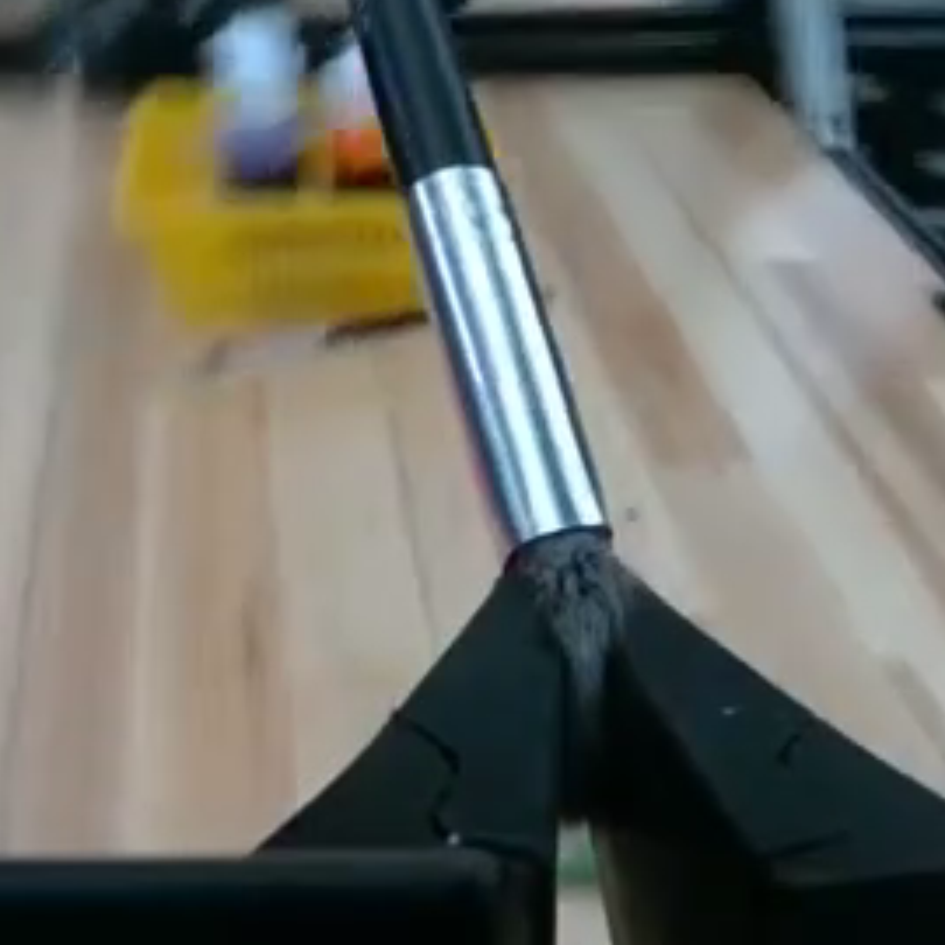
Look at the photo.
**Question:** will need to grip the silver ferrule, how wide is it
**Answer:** 0.011 m

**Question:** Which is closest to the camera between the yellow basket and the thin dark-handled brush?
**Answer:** the thin dark-handled brush

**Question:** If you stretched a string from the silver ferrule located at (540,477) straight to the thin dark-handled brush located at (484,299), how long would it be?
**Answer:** 0.022 m

